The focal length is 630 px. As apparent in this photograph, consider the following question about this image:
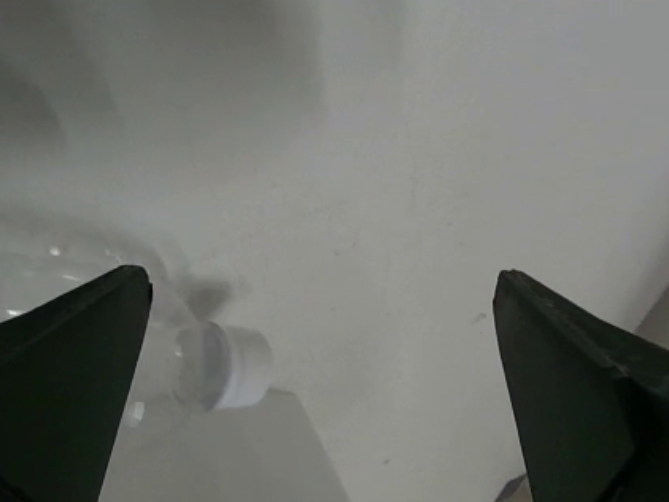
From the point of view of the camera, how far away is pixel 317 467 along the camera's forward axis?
0.33m

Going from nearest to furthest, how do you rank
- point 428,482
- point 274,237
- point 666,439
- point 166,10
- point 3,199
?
point 666,439, point 166,10, point 3,199, point 274,237, point 428,482

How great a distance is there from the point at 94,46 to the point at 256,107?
0.05 m

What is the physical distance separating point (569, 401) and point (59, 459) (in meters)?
0.09

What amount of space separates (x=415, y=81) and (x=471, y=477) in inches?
22.71

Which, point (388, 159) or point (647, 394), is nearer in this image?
point (647, 394)

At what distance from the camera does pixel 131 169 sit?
19.1cm

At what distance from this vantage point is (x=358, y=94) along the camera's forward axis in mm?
202

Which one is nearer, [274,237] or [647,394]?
[647,394]

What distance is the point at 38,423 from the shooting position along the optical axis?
101mm

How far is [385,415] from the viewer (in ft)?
1.45

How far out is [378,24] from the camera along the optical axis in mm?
183

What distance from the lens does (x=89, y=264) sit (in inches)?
8.51

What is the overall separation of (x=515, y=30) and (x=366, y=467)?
1.316 feet

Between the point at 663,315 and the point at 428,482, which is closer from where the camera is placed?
the point at 663,315

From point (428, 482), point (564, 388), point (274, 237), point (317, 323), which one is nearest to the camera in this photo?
point (564, 388)

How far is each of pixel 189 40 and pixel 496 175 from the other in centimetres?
15.1

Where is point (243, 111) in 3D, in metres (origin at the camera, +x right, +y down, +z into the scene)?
(-0.028, -0.043, 0.190)

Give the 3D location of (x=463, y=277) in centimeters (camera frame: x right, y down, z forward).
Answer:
(6.7, 1.3, 32.8)

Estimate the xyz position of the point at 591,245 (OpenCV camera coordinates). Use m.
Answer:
(0.148, -0.003, 0.357)

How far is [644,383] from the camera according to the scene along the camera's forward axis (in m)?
0.08

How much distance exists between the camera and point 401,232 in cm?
27.4

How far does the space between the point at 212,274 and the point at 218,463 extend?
9.9 cm
